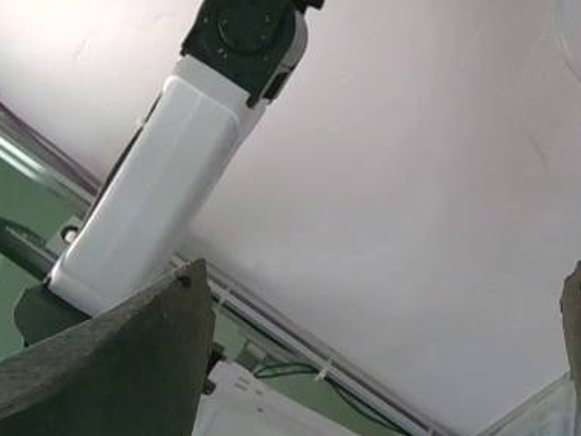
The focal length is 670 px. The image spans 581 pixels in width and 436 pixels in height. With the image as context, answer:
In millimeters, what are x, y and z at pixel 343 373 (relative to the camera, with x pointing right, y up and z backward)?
(70, -198, -856)

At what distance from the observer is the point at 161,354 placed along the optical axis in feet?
0.39

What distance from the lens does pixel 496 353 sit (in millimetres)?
763

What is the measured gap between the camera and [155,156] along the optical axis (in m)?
0.45

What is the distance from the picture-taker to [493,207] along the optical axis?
2.183 feet

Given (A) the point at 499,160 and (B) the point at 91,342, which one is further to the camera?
(A) the point at 499,160

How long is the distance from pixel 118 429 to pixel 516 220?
618 millimetres

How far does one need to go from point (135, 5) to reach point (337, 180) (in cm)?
28.2

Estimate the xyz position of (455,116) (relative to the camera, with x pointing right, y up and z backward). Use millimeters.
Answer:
(160, 98, -631)

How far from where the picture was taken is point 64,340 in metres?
0.11

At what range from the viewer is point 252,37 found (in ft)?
1.38

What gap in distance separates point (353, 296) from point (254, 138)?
0.733ft

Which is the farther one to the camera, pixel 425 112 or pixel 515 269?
pixel 515 269

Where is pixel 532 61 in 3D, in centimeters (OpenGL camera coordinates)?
(21.8, 14.1, -57.2)

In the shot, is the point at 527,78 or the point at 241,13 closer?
the point at 241,13

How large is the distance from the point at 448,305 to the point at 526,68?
0.974 ft

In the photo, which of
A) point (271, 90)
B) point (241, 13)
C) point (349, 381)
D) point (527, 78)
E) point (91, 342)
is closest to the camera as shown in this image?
point (91, 342)

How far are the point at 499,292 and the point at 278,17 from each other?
1.435ft

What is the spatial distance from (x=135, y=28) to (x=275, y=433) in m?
0.47

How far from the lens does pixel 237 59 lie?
16.81 inches

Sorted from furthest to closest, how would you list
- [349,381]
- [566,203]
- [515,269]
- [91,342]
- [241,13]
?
[349,381] → [515,269] → [566,203] → [241,13] → [91,342]

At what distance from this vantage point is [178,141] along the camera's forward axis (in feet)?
1.45

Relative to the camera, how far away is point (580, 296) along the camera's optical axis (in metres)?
0.13
